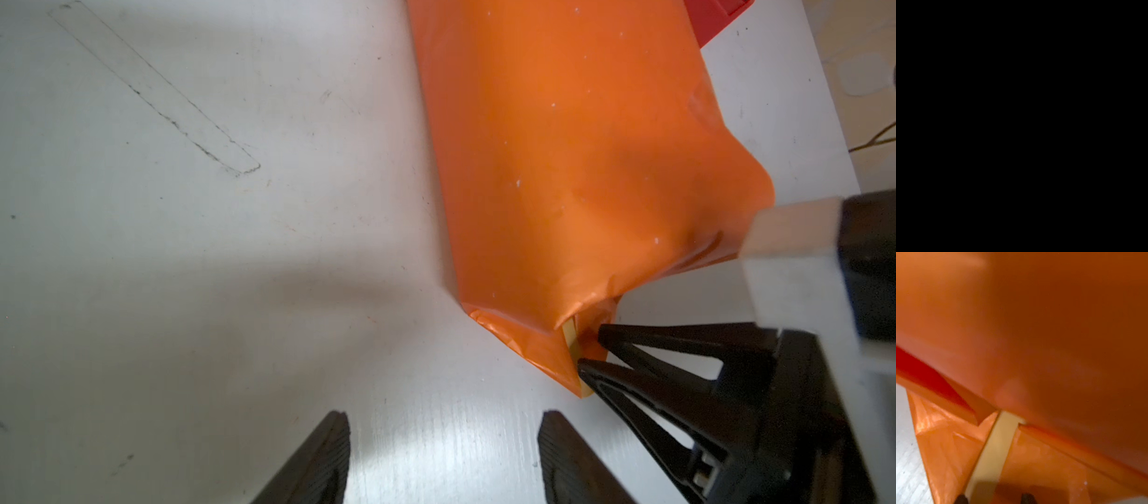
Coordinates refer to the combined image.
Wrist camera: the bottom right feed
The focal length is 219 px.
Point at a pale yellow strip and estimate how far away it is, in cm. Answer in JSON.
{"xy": [994, 448], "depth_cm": 10.0}
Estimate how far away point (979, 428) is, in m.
0.101
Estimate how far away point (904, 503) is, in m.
0.102
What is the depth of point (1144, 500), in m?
0.095
